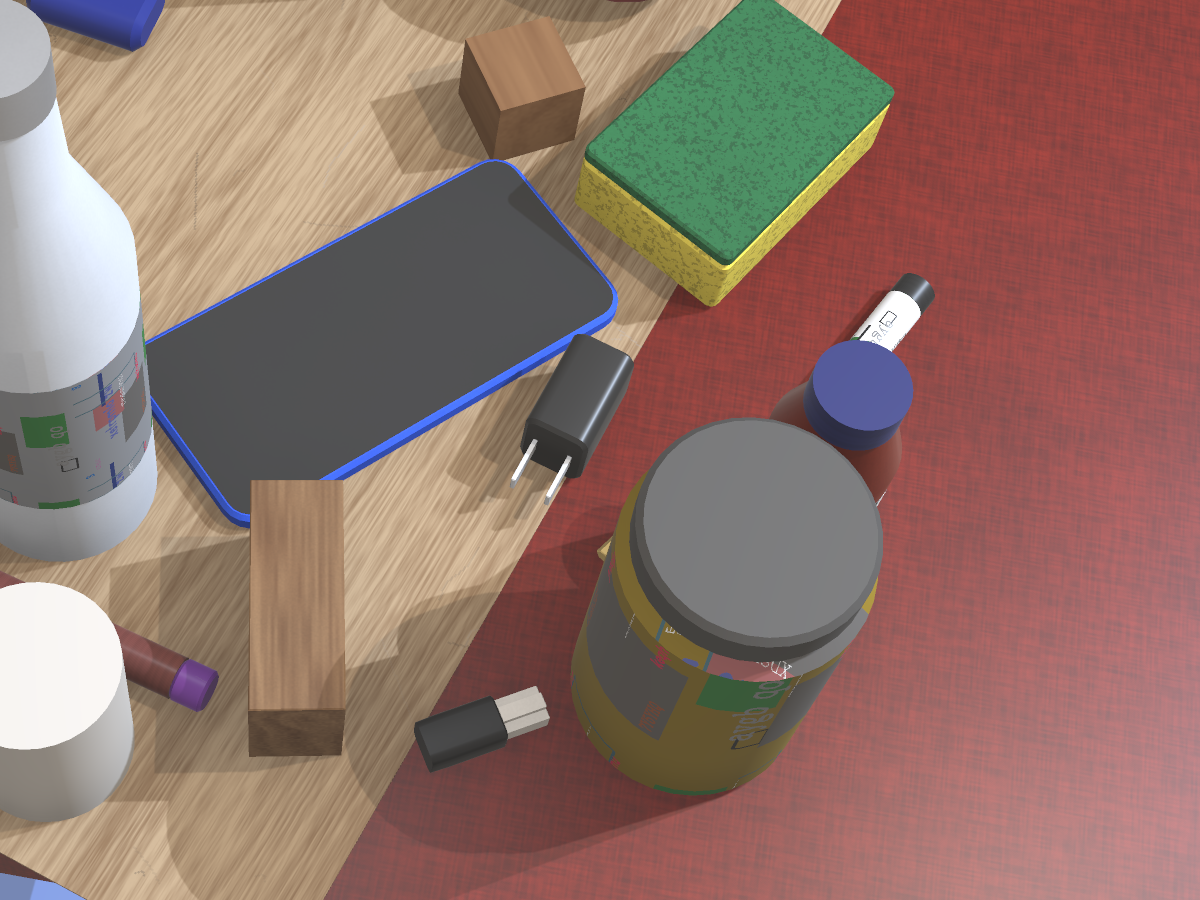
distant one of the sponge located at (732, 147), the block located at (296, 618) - The sponge
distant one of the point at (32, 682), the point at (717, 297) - The point at (717, 297)
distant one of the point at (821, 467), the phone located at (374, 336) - The phone located at (374, 336)
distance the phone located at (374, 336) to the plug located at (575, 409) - 8cm
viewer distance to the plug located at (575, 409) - 72cm
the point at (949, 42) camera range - 85cm
